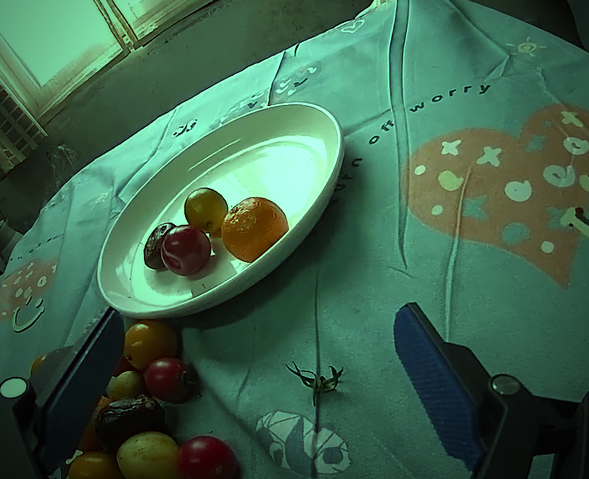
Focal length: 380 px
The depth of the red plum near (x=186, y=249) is 27cm.
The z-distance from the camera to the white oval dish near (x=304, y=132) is 34cm.
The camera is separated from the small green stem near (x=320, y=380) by 18cm.
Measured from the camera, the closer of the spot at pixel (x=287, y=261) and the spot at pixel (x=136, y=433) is the spot at pixel (x=136, y=433).
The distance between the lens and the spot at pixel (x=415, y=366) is 10cm.
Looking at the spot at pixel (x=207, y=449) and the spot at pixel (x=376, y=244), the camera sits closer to the spot at pixel (x=207, y=449).
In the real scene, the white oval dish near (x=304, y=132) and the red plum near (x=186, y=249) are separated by 16cm, point to point.
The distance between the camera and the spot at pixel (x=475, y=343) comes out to 15cm.
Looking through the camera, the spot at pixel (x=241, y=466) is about 17cm away.
